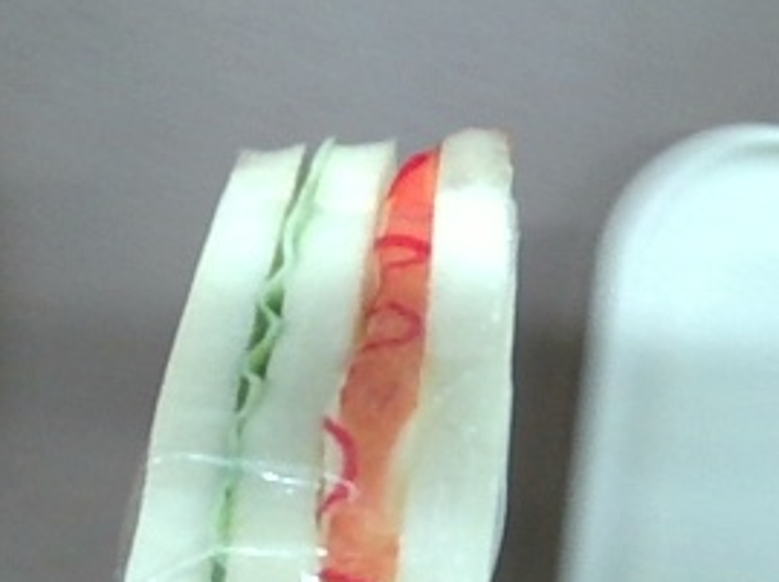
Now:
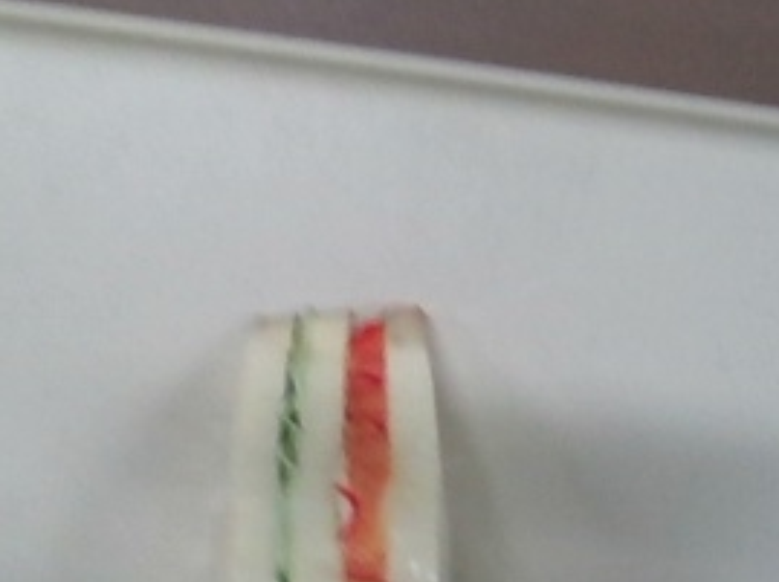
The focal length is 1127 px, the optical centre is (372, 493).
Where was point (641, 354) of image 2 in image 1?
out of view
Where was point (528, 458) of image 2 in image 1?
out of view
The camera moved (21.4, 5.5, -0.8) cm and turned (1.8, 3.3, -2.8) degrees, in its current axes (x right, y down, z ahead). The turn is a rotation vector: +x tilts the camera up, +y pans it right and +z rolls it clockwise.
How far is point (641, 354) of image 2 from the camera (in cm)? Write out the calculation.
Same point in image 1: out of view, so can't triangulate
Depth ~ 30.7 cm
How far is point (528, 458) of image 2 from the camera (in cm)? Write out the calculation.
Same point in image 1: out of view, so can't triangulate
Depth ~ 31.4 cm
